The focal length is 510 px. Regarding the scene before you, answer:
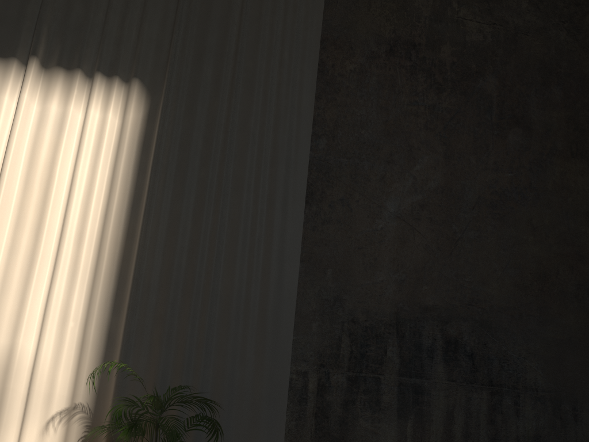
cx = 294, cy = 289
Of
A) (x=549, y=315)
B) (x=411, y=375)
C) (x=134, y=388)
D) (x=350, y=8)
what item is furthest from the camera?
(x=350, y=8)

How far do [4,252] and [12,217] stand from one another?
35 cm

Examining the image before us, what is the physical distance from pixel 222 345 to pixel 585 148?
5.04 meters

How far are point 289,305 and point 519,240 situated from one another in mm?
2844

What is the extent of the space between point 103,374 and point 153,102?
2.87 meters

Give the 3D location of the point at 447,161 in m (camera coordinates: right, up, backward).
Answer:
(1.79, 1.50, -5.91)

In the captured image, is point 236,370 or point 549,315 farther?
point 549,315

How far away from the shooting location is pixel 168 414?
4.71 m

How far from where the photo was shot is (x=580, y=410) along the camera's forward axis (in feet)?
18.0

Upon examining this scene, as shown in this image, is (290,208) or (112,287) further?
(290,208)

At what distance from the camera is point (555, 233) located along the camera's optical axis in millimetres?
5922

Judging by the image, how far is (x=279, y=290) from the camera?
5111 mm

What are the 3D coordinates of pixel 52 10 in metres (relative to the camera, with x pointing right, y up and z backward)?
(-2.58, 2.96, -5.37)

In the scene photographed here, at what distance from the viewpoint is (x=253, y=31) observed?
5719mm

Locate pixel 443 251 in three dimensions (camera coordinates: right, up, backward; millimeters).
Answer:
(1664, 420, -5655)

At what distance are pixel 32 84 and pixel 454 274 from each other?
4.86 meters

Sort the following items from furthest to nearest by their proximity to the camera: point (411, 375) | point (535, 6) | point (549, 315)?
point (535, 6), point (549, 315), point (411, 375)

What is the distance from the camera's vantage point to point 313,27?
19.2 ft

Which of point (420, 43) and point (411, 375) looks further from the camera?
point (420, 43)

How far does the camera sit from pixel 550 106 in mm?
6304

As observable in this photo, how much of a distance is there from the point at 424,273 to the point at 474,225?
0.88 m

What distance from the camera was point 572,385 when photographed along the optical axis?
5.54m

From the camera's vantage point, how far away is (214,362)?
490 centimetres
